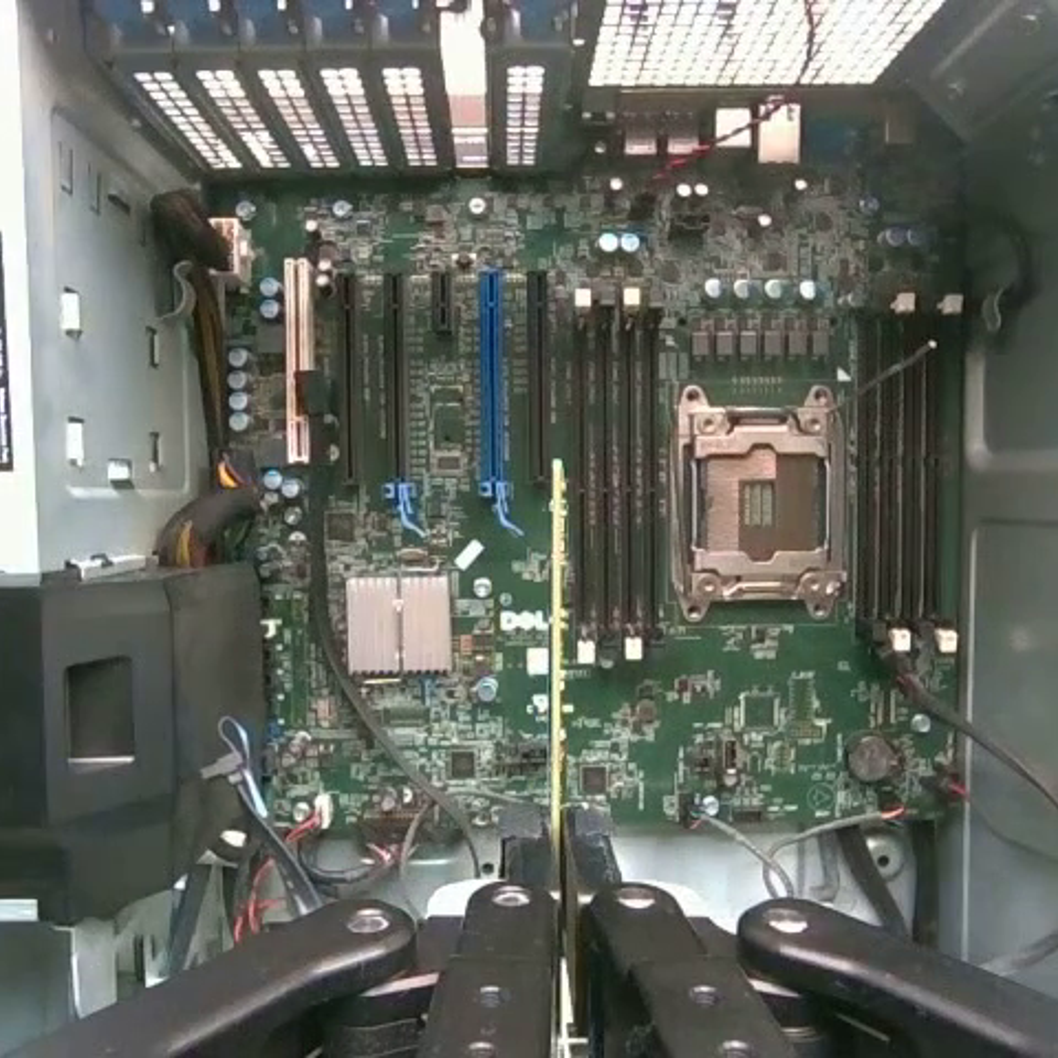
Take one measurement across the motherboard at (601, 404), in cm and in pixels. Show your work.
Real span ≈ 28.7 cm
Edges: (581, 174), (639, 822)
Apparent span = √((639 - 581)² + (822 - 174)²) = 651 px
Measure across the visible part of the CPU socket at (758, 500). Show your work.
Real span ≈ 8.4 cm
Edges: (758, 408), (758, 600)
Apparent span = 600 - 408 = 192 px
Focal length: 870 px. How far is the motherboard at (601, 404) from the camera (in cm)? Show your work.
Distance = focal length × real span / apparent span = 870 × 28.7 / 651 = 38.4 cm
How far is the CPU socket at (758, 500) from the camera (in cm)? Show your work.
Distance = focal length × real span / apparent span = 870 × 8.4 / 192 = 38.1 cm
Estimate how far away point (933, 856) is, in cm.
40.4
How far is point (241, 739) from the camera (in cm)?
29.3
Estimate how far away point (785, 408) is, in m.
0.376
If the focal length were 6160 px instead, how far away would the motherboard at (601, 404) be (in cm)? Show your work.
Distance = focal length × real span / apparent span = 6160 × 28.7 / 651 = 271.6 cm
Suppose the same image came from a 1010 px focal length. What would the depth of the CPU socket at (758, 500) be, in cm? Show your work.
Distance = focal length × real span / apparent span = 1010 × 8.4 / 192 = 44.2 cm
